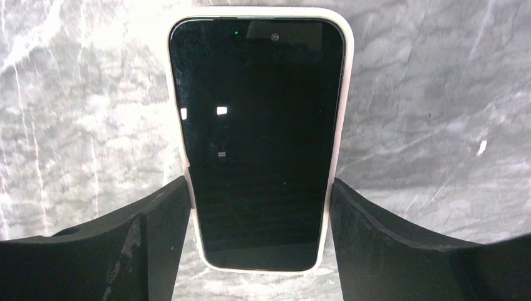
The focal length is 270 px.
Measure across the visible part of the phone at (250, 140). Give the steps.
Physical span ≈ 7.5 cm
Edge pixels: (180, 140), (339, 140)
Span in the image = 339 - 180 = 159 px
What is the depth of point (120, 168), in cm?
15.7
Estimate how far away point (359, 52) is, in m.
0.119
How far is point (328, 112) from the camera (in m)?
0.121
